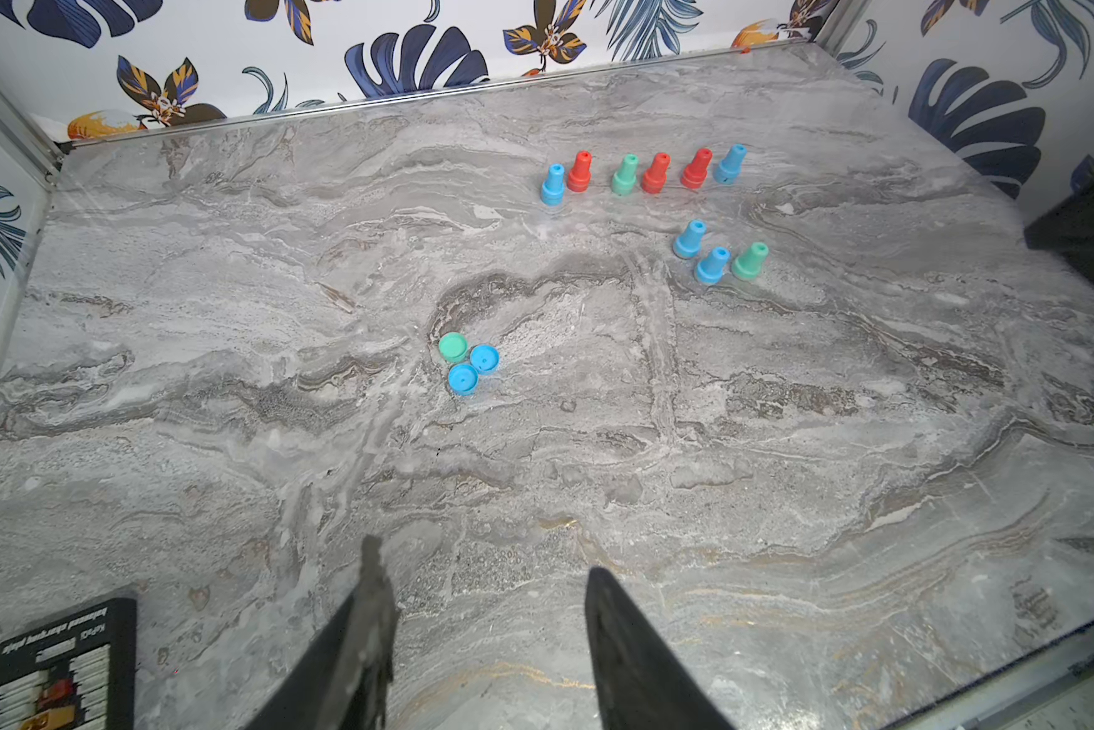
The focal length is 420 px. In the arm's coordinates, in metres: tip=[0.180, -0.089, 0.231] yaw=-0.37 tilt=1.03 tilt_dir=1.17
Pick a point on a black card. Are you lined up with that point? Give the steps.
Black card: pixel (59, 677)
Where the gripper would land if lowered straight down: (472, 622)
Gap right in the picture ≈ -0.244 m
Gap up in the picture ≈ -0.027 m
Picture right, in the arm's axes = (cos(yaw), sin(yaw)) = (cos(-0.37), sin(-0.37)) = (0.932, -0.362)
Picture up, in the arm's axes = (-sin(yaw), cos(yaw)) = (0.362, 0.932)
Move = gap right · picture right + gap up · picture up = -0.244 · (0.932, -0.362) + (-0.027) · (0.362, 0.932) = (-0.237, 0.063) m
Target = tip + move = (0.180, -0.089) + (-0.237, 0.063) = (-0.057, -0.026) m
Length of the move = √((-0.237)² + 0.063²) = 0.245 m
Lined up (within 0.02 m)? 0.245 ≥ 0.02, so no
